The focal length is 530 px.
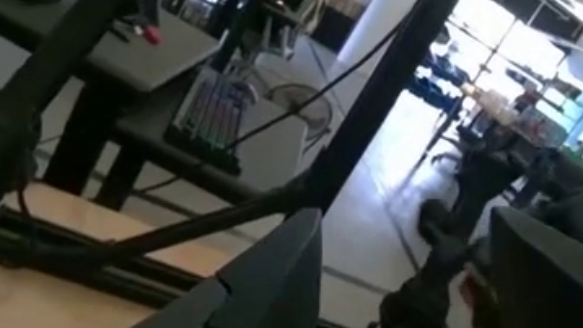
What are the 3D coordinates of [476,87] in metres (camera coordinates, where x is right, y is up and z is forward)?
(1.854, 0.766, 5.088)

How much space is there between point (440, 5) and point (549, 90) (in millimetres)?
5066

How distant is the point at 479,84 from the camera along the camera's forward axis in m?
5.099

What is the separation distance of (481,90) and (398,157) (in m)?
1.079

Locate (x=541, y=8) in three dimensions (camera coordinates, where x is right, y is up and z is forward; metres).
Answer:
(2.509, 1.552, 4.964)

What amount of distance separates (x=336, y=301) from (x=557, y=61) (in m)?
3.892

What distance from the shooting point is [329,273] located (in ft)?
9.124

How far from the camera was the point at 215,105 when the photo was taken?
3.868ft

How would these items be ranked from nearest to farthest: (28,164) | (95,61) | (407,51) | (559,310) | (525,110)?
(559,310), (407,51), (28,164), (95,61), (525,110)

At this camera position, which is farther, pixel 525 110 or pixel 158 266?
pixel 525 110

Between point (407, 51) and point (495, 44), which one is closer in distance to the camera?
point (407, 51)

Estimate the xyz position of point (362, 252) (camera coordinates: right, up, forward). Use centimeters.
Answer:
(43.6, -53.1, 321.1)

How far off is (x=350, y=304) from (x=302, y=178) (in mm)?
2101

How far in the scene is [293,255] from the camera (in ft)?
0.272

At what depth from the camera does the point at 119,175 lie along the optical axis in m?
1.416

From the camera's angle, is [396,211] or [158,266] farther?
[396,211]

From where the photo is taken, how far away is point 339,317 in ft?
8.192

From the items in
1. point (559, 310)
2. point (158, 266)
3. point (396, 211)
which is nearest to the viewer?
point (559, 310)

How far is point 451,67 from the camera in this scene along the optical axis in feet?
16.702

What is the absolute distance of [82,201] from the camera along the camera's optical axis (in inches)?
32.43

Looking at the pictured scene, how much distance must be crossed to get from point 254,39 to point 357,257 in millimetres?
1605

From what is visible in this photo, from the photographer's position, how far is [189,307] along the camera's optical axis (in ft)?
0.223

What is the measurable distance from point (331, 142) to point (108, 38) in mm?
608
